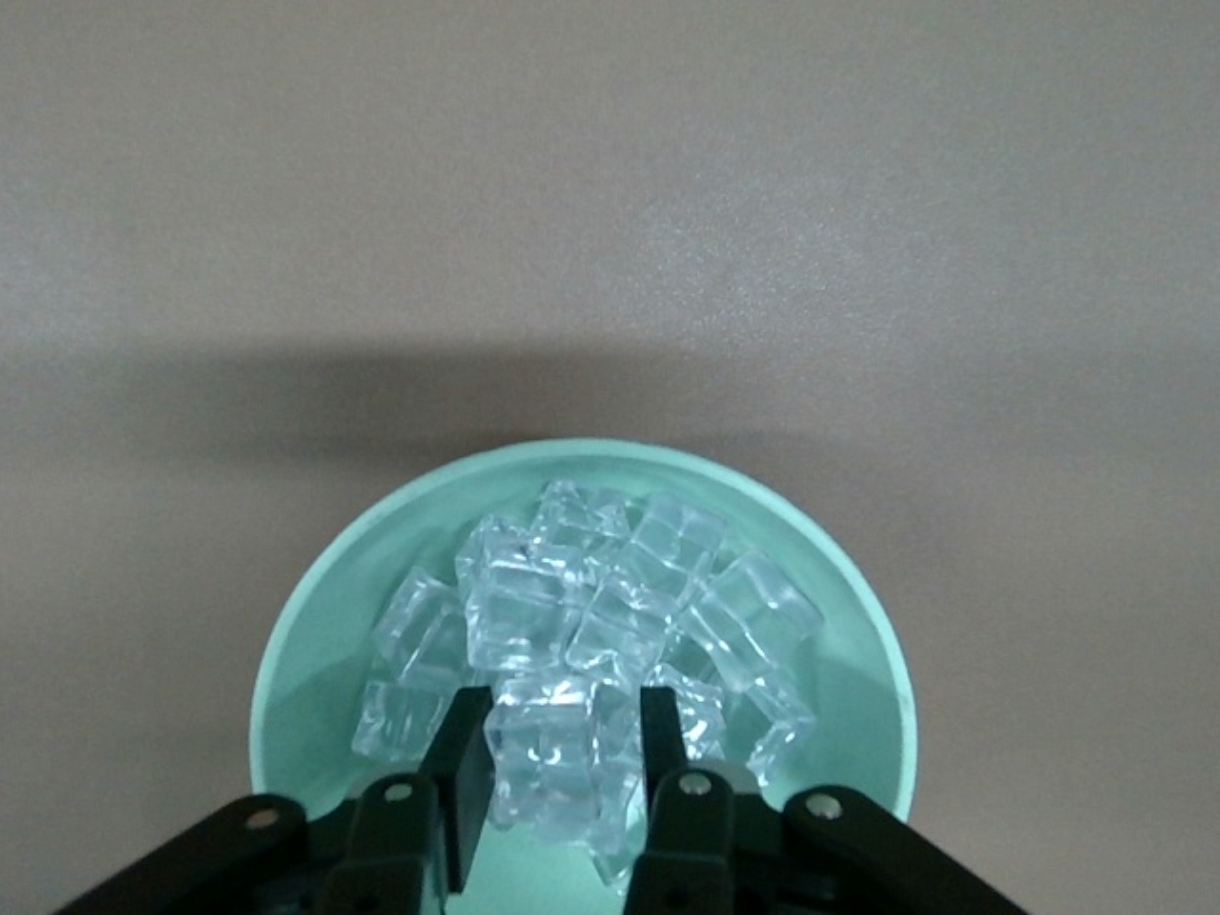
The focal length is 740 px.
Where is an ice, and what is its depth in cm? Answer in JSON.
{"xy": [752, 618], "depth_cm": 17.3}
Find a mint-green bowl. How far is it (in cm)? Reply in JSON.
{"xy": [853, 675], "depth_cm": 16.0}
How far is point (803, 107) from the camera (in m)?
0.18
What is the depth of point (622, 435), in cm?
19.1
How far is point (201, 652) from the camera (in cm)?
20.0
